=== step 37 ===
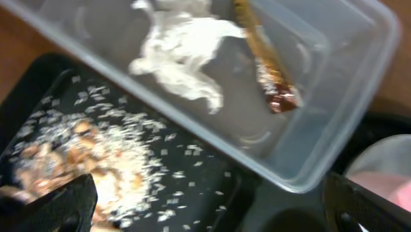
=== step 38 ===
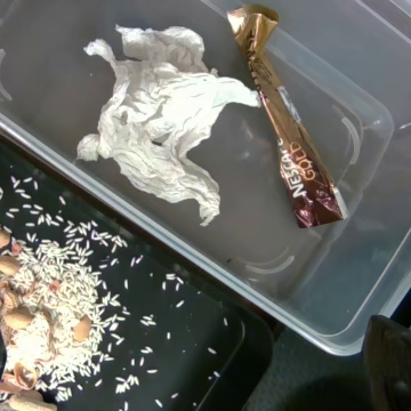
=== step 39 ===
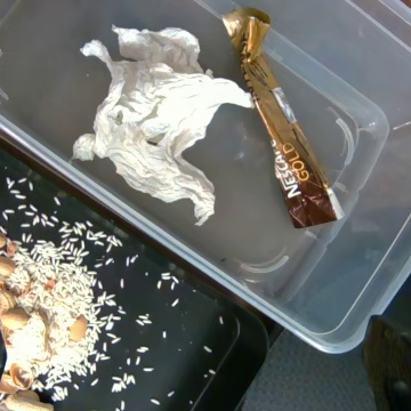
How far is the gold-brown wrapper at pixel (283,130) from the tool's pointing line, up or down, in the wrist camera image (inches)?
Up: 0.1 inches.
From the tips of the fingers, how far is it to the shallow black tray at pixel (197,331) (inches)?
7.9 inches.
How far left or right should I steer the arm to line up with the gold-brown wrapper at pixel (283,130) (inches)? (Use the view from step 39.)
Right: 2.8 inches.
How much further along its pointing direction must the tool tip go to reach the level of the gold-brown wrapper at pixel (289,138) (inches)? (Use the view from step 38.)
7.6 inches.
